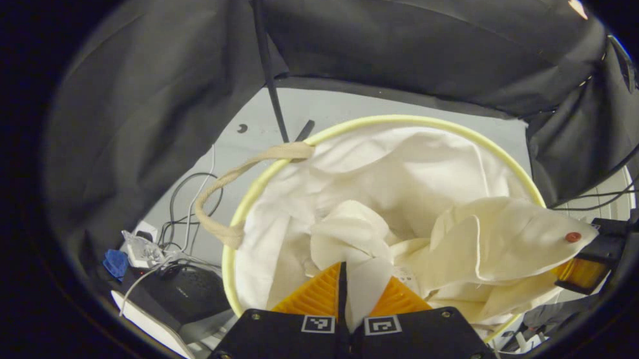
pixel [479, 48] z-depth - 474 millimetres
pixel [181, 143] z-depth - 665 millimetres
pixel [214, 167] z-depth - 731 millimetres
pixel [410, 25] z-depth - 495 millimetres
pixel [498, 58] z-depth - 468 millimetres
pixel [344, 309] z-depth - 88 millimetres
